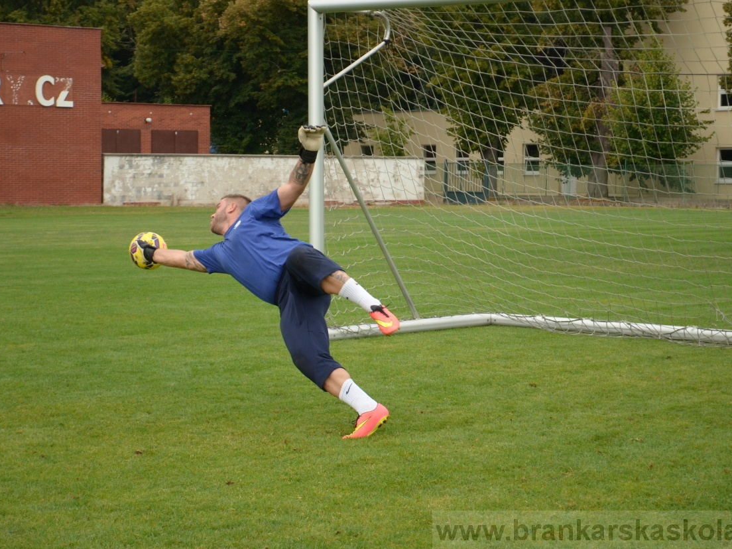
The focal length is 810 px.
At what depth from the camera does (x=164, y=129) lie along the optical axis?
3963cm

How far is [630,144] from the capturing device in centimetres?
1066

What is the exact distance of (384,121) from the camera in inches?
458

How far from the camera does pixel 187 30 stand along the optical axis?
43977 millimetres

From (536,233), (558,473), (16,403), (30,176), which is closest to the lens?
(558,473)

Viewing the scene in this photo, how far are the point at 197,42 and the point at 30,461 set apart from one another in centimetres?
4218

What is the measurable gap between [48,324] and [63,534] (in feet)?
18.7

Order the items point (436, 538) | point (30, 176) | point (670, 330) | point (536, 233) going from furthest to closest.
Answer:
point (30, 176) > point (536, 233) > point (670, 330) > point (436, 538)

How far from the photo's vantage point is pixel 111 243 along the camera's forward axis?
18.1 meters

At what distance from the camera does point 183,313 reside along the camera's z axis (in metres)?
9.68

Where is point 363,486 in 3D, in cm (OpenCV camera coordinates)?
(-1, 108, 416)

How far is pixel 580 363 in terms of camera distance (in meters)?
7.04

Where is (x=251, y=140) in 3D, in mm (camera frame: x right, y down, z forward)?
(-6339, -7405, 45036)

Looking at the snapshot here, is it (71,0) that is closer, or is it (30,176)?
(30,176)

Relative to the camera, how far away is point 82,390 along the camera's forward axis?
6.20 meters

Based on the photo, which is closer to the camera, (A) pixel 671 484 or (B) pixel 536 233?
(A) pixel 671 484

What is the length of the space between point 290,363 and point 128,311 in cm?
336

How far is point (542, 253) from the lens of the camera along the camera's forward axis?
50.4 feet

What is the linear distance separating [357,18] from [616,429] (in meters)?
6.53

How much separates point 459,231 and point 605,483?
9792 millimetres

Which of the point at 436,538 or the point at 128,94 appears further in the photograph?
the point at 128,94

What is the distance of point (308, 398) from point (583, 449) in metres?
2.20

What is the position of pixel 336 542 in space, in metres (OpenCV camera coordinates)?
(-0.13, 1.16, 3.50)
